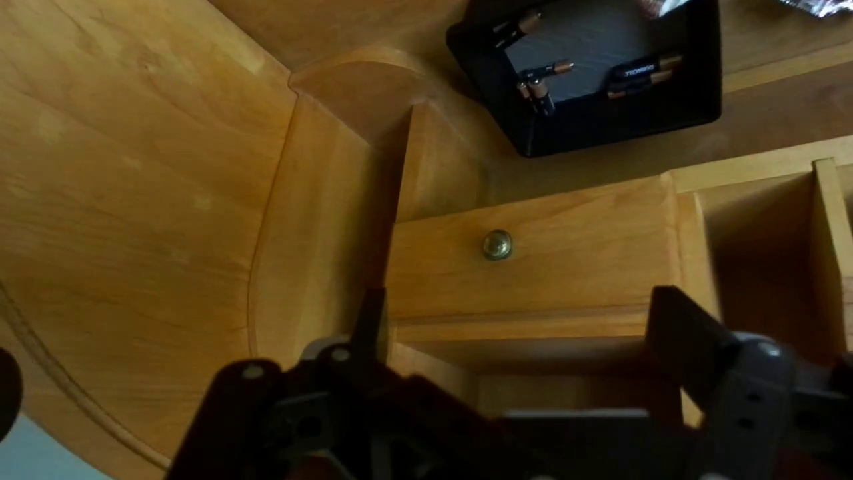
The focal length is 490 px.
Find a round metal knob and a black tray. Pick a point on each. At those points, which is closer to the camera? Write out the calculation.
Round metal knob: pixel (496, 244), depth ≈ 31.3 cm
Black tray: pixel (619, 123), depth ≈ 43.0 cm
Compare the depths: 31.3 < 43.0
Closer: round metal knob
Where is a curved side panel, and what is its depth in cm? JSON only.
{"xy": [133, 200], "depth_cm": 33.7}
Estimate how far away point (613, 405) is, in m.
0.395
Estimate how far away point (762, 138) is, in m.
0.415
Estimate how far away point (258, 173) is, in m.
0.426
